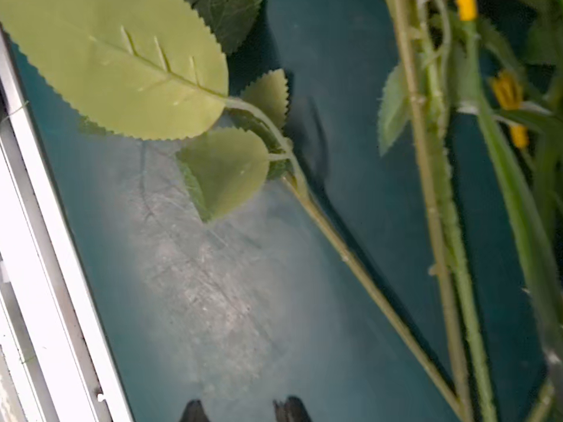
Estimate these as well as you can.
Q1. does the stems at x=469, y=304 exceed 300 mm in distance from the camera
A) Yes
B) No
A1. B) No

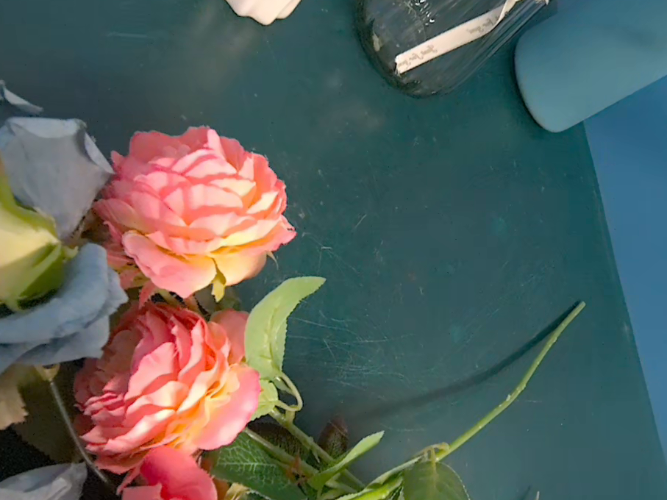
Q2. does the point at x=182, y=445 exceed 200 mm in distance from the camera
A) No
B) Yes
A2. A) No

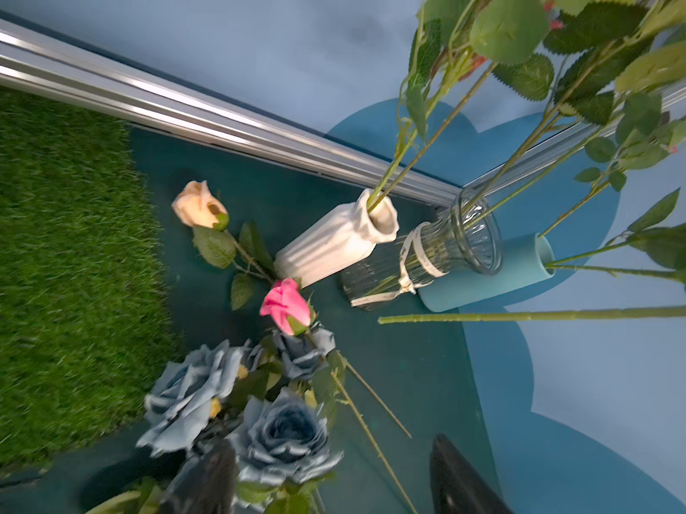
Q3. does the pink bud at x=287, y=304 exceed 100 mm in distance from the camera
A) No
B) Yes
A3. B) Yes

